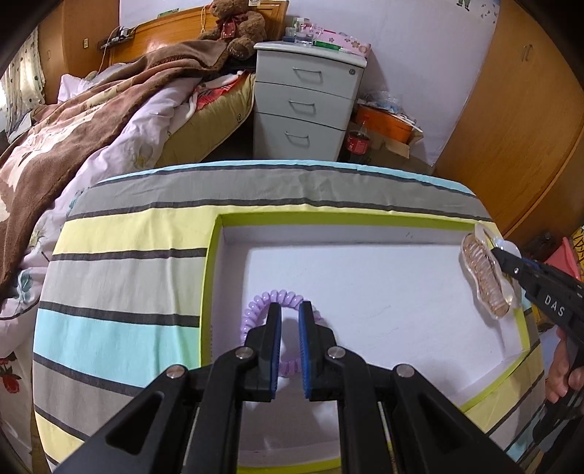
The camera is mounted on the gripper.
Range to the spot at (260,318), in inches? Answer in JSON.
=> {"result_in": 5}
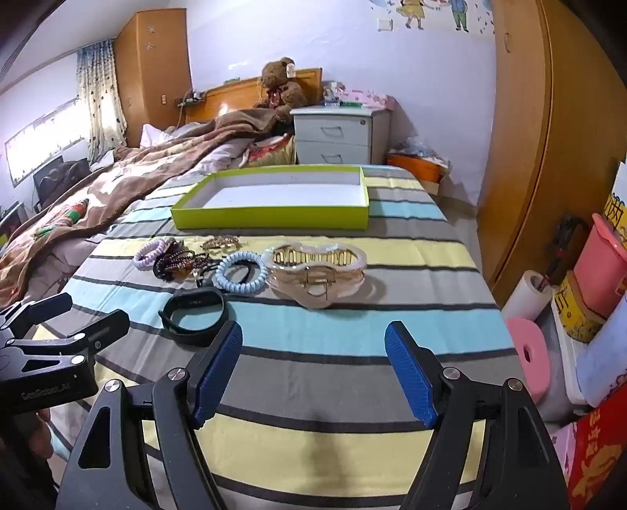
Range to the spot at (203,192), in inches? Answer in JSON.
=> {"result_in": 15}
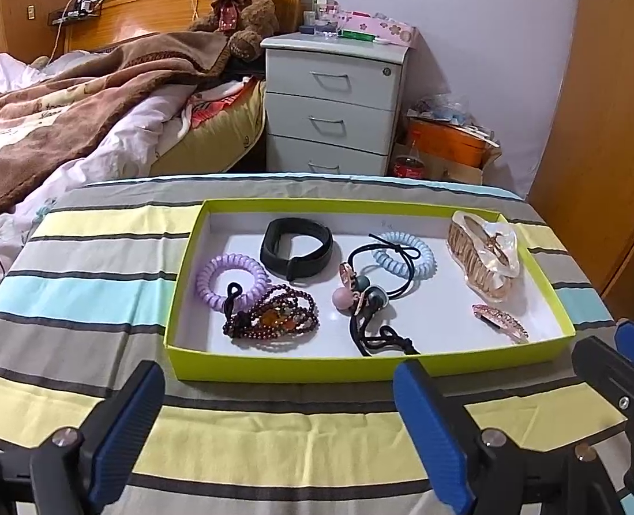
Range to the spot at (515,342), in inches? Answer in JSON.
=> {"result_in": 9}
